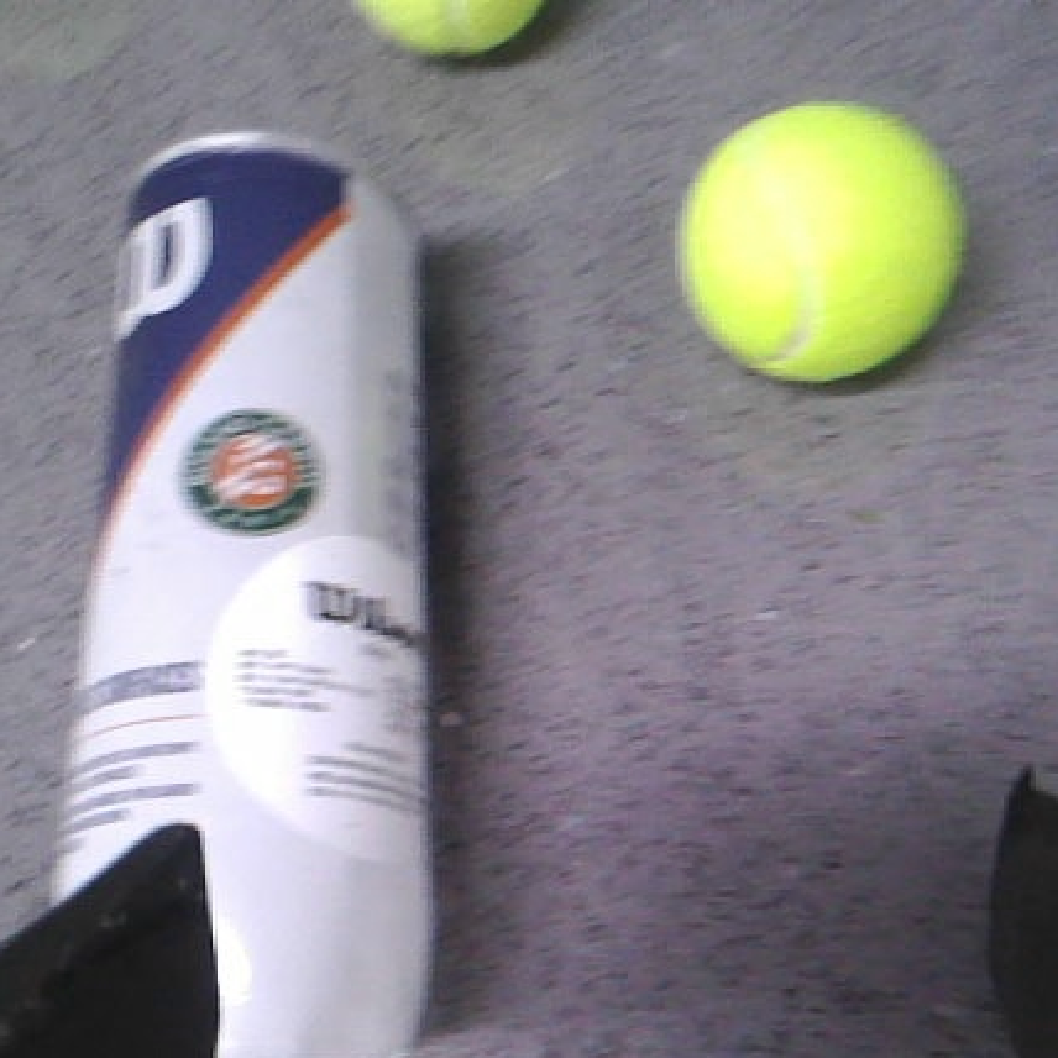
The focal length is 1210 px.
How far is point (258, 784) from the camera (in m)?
0.22
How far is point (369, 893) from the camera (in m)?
0.23
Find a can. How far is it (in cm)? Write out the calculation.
Position in the image: (255, 619)
Edge pixels: (88, 604), (426, 599)
Apparent span = √((426 − 88)² + (604 − 599)²) = 338 px
Actual span ≈ 7.0 cm
Depth = focal length × actual span ÷ apparent span = 1210 × 7.0 ÷ 338 = 25.1 cm
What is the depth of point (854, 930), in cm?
26.0
